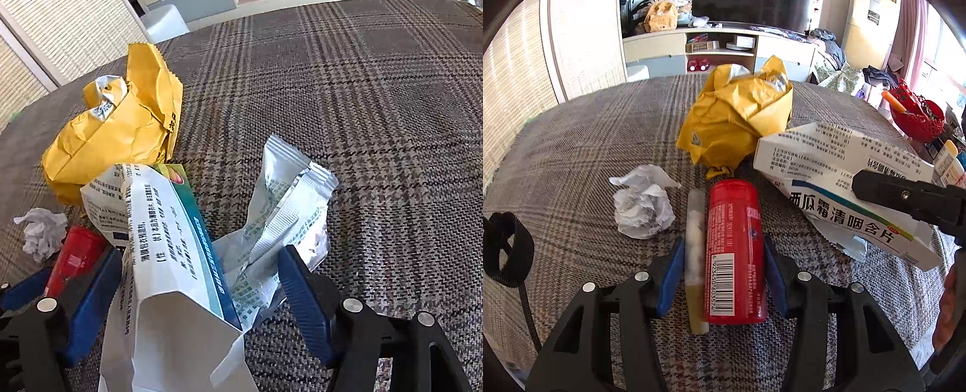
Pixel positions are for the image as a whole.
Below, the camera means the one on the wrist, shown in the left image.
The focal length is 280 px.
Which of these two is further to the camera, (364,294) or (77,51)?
(77,51)

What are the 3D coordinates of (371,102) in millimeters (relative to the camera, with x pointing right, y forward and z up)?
(102, 186, 69)

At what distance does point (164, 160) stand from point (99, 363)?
154mm

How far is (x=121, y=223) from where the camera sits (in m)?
0.137

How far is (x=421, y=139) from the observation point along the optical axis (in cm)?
15.7

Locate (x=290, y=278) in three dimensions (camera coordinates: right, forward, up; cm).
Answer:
(2.0, 10.4, -3.2)

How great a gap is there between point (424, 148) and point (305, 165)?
0.312 feet

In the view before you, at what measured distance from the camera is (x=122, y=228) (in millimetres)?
140

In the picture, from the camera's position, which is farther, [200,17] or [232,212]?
[200,17]

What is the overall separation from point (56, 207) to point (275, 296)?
0.234 m

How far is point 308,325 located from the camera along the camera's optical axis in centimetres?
8.2

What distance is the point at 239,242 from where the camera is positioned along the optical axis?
0.425ft

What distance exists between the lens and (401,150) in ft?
0.520

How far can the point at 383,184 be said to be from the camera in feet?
0.496

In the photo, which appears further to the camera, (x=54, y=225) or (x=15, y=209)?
(x=15, y=209)

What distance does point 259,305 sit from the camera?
0.126 metres

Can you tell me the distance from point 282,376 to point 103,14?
3.420 ft
